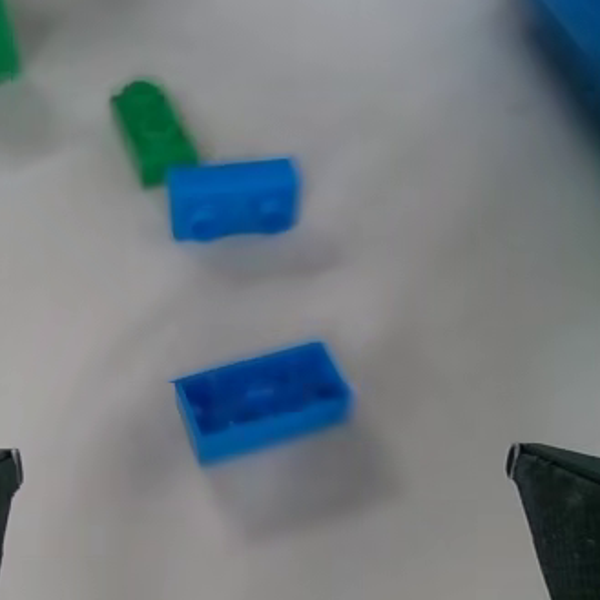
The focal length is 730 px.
What distance is the blue block at (250, 403) from the camera at, in cm? Digits only.
15.2
I'm curious how wide the blue block at (250, 403) is. (Unit: cm) Digits only.
1.9
What's the span of the blue block at (250, 403) along its longest direction, in cm? Digits only.
3.5
